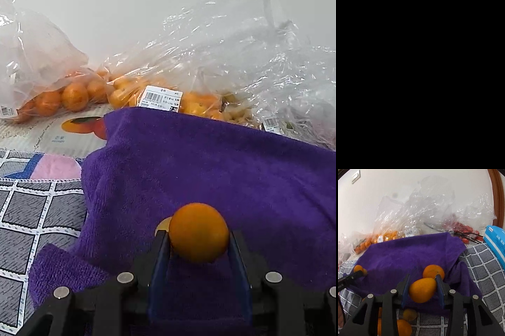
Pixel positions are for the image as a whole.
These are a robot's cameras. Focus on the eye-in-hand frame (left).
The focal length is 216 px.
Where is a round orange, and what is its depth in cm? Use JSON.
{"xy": [199, 232], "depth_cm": 10.7}
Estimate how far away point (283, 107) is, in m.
0.266
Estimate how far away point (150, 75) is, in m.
0.262
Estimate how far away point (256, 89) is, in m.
0.279
